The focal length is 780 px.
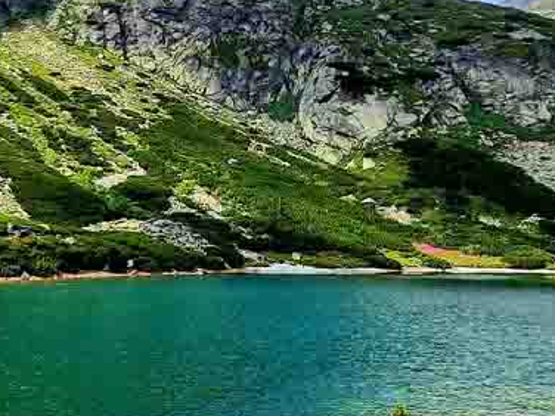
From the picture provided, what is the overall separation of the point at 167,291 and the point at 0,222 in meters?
20.5

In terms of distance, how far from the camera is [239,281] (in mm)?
78659

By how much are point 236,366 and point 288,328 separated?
13220 millimetres

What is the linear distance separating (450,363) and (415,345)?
16.2 feet

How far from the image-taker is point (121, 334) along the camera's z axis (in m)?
43.3

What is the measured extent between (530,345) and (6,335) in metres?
28.2

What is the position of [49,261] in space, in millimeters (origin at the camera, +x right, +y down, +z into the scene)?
(-21302, 5195, 70006)

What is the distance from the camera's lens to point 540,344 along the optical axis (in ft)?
159

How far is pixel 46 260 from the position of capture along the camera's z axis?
6986 cm

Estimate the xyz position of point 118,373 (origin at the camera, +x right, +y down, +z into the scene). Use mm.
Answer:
(-6900, 7099, 32994)

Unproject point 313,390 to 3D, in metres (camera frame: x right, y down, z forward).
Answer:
(1.02, 7.27, 33.26)

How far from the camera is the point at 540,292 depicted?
80.3 m

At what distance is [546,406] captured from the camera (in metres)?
32.3

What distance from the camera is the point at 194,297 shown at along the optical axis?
63129 mm

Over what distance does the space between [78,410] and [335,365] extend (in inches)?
614

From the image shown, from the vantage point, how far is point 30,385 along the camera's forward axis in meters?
29.2

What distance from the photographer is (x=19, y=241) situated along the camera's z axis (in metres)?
70.9
